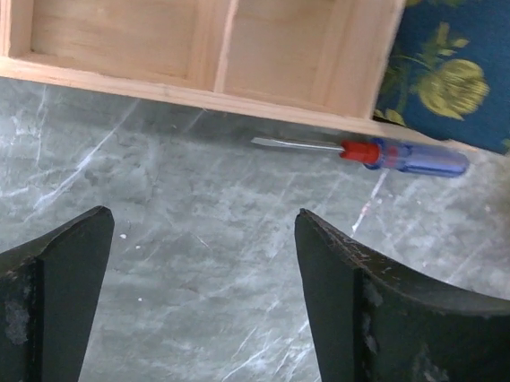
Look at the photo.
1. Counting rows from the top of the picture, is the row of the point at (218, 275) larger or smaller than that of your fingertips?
Larger
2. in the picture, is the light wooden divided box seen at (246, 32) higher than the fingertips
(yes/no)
Yes
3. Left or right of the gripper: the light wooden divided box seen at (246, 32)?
right
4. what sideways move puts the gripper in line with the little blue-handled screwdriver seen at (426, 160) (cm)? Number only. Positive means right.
+14.1
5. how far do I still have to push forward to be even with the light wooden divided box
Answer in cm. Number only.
10.4
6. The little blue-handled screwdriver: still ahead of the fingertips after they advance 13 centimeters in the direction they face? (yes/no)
No
